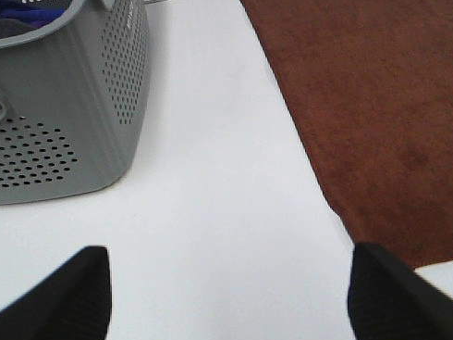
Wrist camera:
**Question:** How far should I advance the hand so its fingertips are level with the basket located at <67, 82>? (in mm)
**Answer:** Still 255 mm.

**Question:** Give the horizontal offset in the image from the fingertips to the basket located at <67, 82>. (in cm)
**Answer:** My estimate is 12.2 cm to the left.

